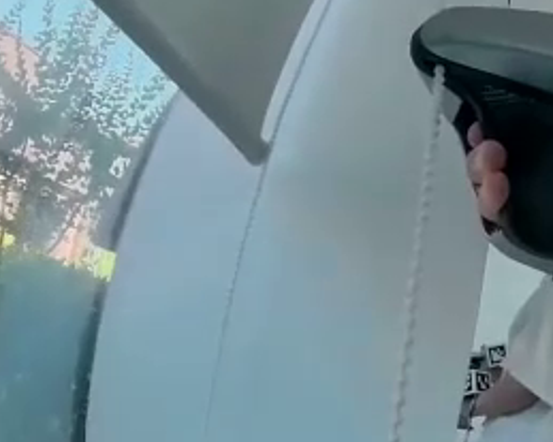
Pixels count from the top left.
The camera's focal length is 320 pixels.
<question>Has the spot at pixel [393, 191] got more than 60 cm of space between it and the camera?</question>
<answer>no</answer>
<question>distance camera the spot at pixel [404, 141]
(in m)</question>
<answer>0.29 m from the camera.</answer>
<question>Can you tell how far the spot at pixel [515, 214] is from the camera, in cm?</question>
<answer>Roughly 12 cm from the viewpoint.</answer>
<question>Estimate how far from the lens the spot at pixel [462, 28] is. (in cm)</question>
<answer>The camera is 12 cm from the spot at pixel [462, 28].</answer>
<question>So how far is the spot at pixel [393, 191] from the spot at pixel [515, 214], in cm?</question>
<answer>That's roughly 15 cm.</answer>
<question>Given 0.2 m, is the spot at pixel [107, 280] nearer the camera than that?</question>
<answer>no</answer>
